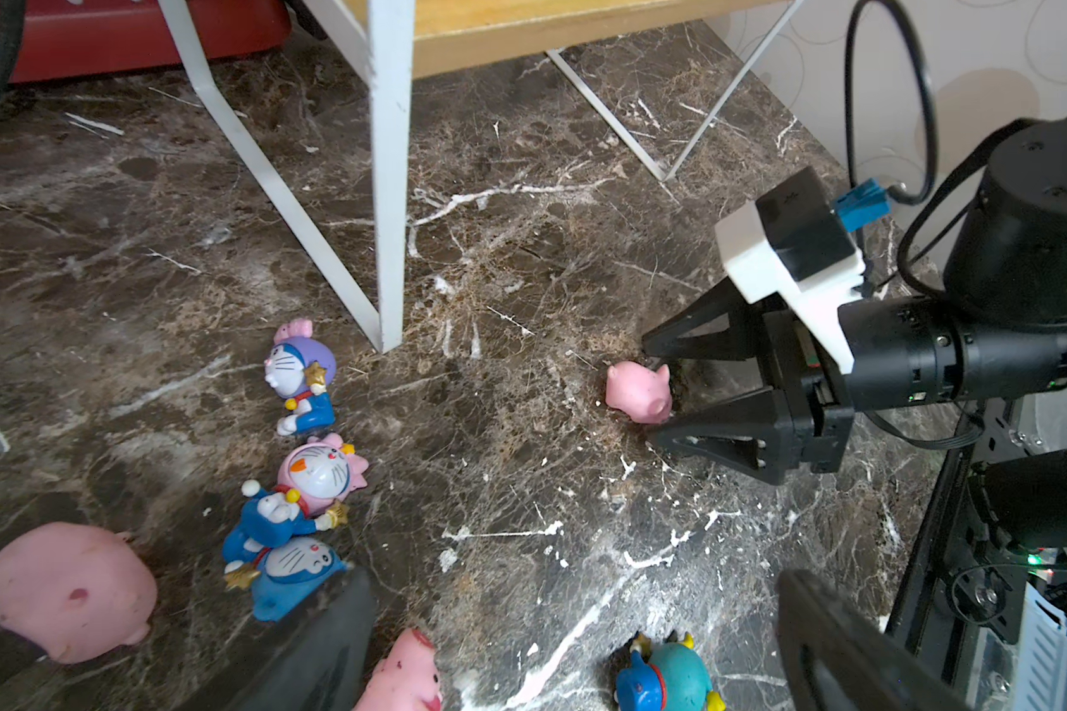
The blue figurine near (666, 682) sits one hundred ninety-nine millimetres from the camera.
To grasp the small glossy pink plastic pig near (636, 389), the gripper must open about forty-one millimetres.
